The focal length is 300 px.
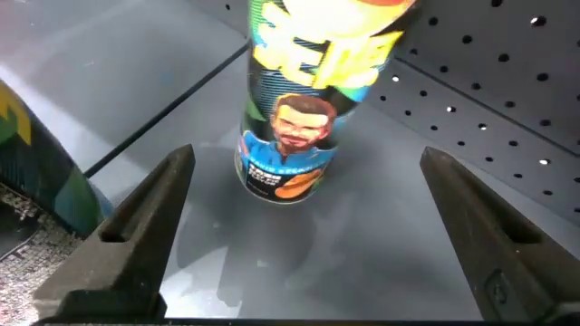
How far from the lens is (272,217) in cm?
22.1

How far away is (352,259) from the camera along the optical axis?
0.218 meters

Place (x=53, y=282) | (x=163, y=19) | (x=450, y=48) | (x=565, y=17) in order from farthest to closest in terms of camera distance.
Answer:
(x=163, y=19) > (x=450, y=48) > (x=565, y=17) > (x=53, y=282)

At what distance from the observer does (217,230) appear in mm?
208

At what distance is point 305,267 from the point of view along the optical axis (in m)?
0.209

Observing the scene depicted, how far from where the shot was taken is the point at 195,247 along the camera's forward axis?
200 mm

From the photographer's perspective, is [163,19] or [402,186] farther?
[163,19]

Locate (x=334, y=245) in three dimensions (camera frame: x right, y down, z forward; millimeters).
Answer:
(36, 62, 220)

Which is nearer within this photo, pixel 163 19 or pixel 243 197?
pixel 243 197

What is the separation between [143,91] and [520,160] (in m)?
0.317

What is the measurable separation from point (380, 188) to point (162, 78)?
0.216 metres

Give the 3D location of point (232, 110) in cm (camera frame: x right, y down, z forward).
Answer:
(-4.7, -4.5, 25.9)

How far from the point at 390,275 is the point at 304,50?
18.2cm

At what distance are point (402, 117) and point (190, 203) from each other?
0.637 ft

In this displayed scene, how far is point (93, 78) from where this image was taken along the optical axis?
25.8cm

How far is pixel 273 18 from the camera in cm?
9.6

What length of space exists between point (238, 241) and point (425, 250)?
5.67 inches

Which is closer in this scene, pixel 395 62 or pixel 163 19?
pixel 395 62

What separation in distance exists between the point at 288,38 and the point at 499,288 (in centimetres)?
9.5

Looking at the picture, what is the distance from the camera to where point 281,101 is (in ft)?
0.402

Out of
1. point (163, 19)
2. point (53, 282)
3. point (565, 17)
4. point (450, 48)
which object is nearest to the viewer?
point (53, 282)

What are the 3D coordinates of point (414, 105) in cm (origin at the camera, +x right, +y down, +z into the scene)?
(10.9, -4.8, 25.2)

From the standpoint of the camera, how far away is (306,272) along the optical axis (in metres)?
0.208
